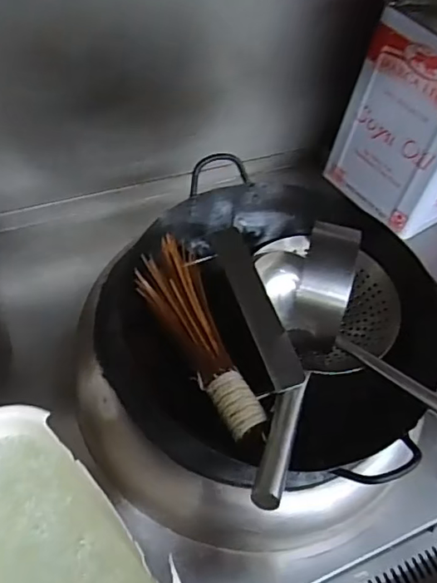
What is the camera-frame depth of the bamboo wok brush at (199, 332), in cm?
70.4
